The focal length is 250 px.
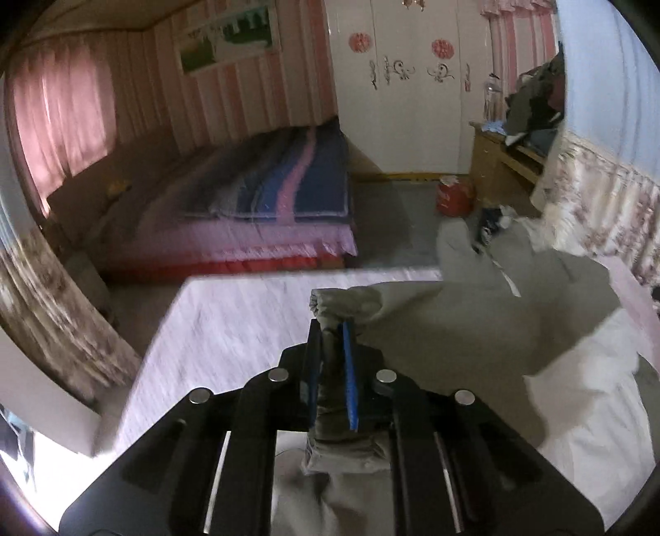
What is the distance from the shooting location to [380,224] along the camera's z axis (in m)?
1.818

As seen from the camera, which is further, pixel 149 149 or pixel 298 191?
pixel 149 149

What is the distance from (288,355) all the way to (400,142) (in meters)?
2.457

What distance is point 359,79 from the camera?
1.790 metres

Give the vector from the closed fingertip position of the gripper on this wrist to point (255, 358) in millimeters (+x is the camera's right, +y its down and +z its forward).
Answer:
(-95, 84, 166)

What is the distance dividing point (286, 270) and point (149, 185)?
5.192ft

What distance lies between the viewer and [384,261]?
149.6 centimetres

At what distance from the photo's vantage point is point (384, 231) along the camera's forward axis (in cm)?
174.1

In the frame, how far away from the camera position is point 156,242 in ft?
4.043

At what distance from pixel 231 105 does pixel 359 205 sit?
1983mm

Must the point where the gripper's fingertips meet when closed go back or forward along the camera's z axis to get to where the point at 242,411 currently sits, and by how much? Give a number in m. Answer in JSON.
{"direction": "back", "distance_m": 0.070}

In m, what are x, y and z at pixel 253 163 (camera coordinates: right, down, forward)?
(-0.529, -0.685, 1.583)

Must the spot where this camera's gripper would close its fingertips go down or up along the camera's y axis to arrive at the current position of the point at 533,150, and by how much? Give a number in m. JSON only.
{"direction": "up", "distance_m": 0.655}

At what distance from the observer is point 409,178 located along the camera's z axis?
2355 millimetres

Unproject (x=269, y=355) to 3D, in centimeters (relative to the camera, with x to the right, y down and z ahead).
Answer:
(-7.6, 11.4, 30.0)

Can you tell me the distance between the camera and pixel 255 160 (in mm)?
1651

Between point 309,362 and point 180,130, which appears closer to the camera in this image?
point 309,362

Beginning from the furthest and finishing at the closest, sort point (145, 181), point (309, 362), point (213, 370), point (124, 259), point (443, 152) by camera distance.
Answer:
point (443, 152), point (145, 181), point (124, 259), point (213, 370), point (309, 362)

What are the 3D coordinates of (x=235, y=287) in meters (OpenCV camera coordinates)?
(-0.158, 0.038, 0.401)

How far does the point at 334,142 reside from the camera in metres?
1.805

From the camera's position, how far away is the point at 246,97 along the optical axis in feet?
7.682

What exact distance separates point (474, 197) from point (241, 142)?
2.283m

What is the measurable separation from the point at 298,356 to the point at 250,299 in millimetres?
307

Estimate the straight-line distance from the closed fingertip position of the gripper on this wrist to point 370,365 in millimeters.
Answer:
45

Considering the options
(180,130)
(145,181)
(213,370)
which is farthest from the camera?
(180,130)

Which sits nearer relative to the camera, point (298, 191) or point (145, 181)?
point (298, 191)

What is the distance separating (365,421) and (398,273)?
0.336 metres
